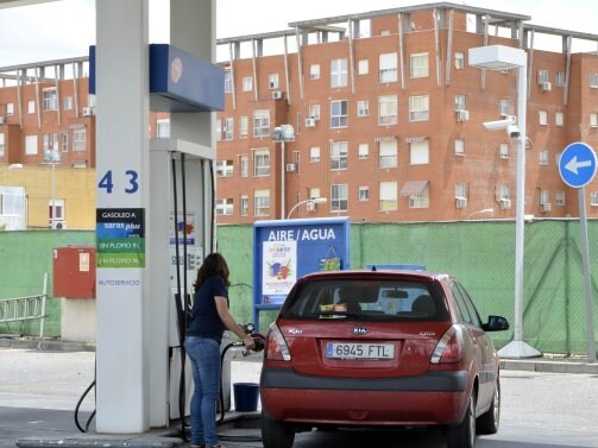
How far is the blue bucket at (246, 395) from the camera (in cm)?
1430.5
